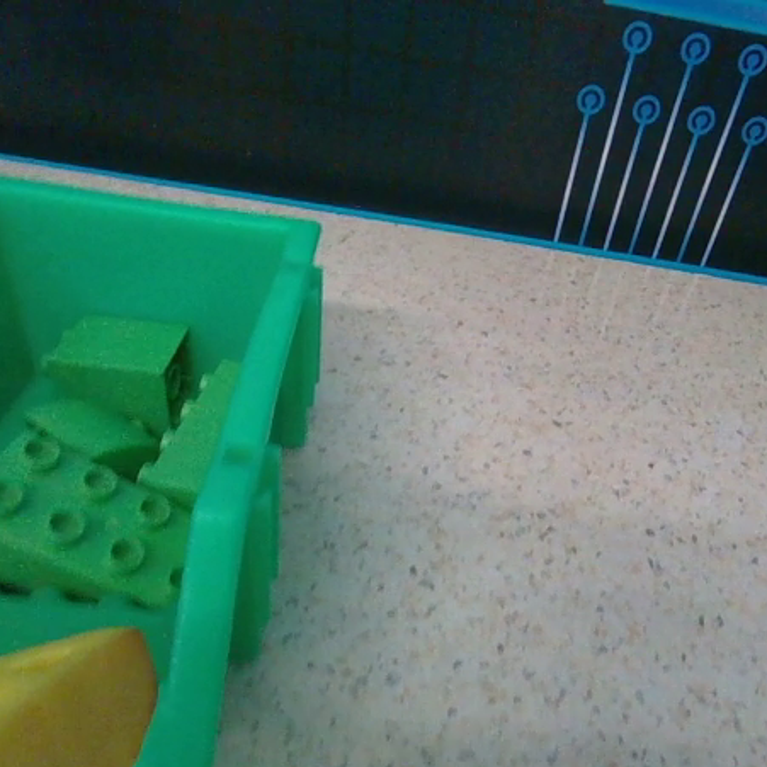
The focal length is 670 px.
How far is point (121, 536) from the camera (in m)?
0.174
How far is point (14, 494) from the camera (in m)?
0.165
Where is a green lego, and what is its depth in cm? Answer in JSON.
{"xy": [48, 517], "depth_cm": 16.5}
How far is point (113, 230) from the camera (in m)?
0.227
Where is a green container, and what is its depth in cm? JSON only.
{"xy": [29, 259], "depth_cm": 23.1}
